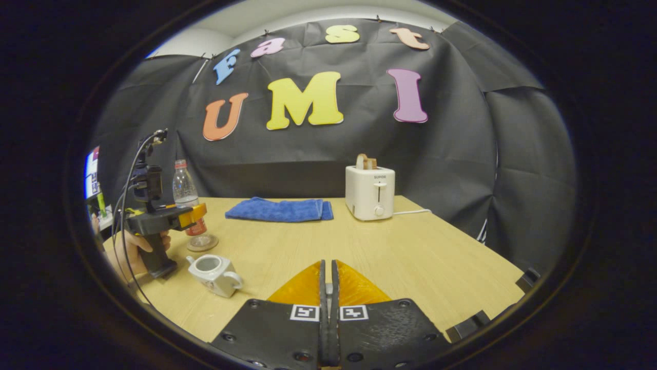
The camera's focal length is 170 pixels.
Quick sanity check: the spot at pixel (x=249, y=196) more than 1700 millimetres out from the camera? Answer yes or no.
no
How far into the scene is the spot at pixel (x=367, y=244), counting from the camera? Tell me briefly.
The spot at pixel (x=367, y=244) is at a depth of 367 millimetres.
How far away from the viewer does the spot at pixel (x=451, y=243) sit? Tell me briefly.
In this image, the depth of the spot at pixel (x=451, y=243) is roughly 308 millimetres.
